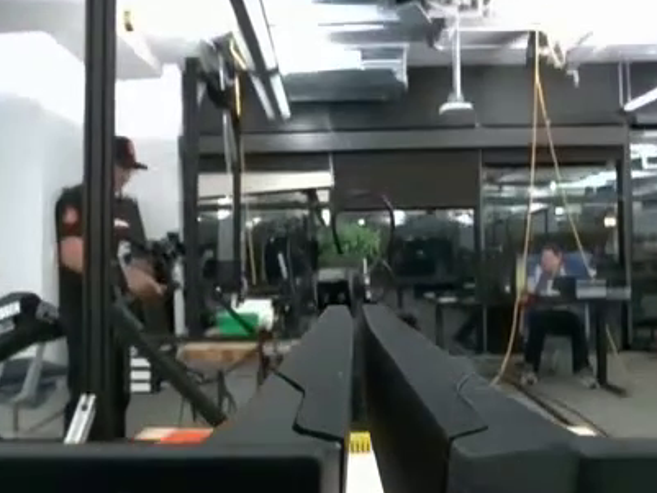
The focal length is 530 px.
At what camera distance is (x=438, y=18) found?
3.652 meters

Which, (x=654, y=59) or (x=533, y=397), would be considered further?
(x=654, y=59)

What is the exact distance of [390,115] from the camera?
460.3cm

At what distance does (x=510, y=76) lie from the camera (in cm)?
460.6

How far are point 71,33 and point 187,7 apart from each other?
82.9cm

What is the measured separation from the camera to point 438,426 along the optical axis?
0.062 m

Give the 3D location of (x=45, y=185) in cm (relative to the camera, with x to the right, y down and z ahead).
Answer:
(-195.6, -41.8, 362.8)

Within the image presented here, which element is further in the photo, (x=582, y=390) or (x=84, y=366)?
(x=582, y=390)

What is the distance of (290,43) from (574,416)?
10.601ft

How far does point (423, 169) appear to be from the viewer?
455.5cm

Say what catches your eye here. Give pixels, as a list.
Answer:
- person (130,228)

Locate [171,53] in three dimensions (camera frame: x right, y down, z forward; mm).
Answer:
(-1232, -1511, 4145)

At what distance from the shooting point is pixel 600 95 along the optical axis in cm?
456.6

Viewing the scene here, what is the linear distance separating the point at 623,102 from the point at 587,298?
1.771 meters

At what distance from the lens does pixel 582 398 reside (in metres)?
3.578

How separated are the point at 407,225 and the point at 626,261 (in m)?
1.818

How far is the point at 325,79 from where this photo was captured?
434.4cm
